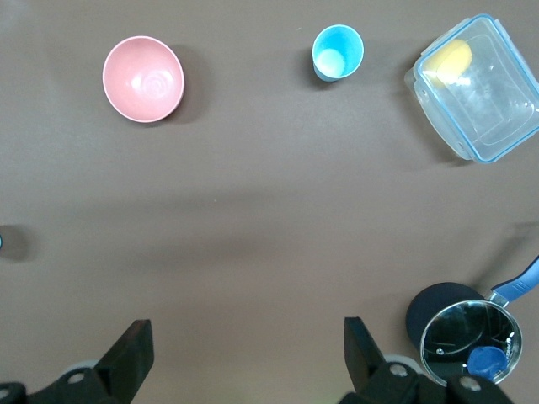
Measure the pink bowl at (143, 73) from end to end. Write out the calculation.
True span ≈ 13.7 cm
Edge pixels: (143, 36), (143, 122)
Apparent span = 122 − 36 = 86 px
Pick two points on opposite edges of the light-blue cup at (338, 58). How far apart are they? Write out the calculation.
True span ≈ 8.9 cm
Edge pixels: (338, 24), (338, 79)
Apparent span = 79 − 24 = 55 px
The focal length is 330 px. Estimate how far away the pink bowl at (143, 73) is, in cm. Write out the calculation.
Depth = focal length × true span ÷ apparent span = 330 × 13.7 ÷ 86 = 52.6 cm
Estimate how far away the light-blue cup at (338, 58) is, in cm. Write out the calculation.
Depth = focal length × true span ÷ apparent span = 330 × 8.9 ÷ 55 = 53.4 cm
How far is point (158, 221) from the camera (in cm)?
62.3
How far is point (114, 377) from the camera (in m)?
0.114
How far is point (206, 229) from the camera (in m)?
0.622
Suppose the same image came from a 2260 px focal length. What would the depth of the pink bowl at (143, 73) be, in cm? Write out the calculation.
Depth = focal length × true span ÷ apparent span = 2260 × 13.7 ÷ 86 = 360.0 cm
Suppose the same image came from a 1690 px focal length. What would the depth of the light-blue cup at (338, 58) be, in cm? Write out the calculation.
Depth = focal length × true span ÷ apparent span = 1690 × 8.9 ÷ 55 = 273.5 cm
